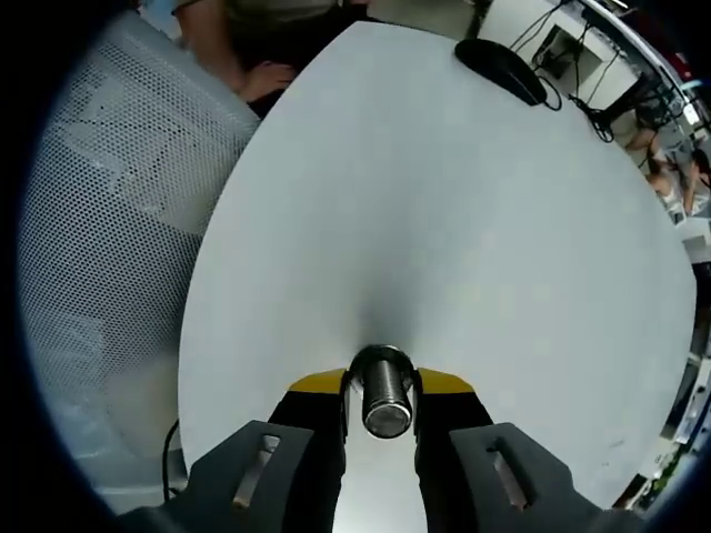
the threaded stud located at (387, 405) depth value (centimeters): 7.7
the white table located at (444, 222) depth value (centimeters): 15.0
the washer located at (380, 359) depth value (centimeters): 12.2
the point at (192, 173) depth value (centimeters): 14.2
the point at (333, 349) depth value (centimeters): 14.1
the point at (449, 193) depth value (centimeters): 15.2
